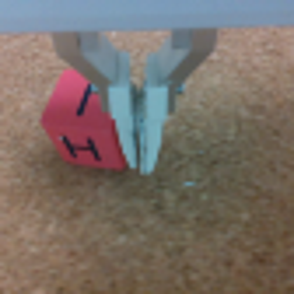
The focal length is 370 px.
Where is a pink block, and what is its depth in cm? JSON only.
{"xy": [75, 117], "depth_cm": 16.0}
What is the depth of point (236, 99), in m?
0.213
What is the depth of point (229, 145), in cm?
19.8
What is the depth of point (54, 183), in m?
0.189
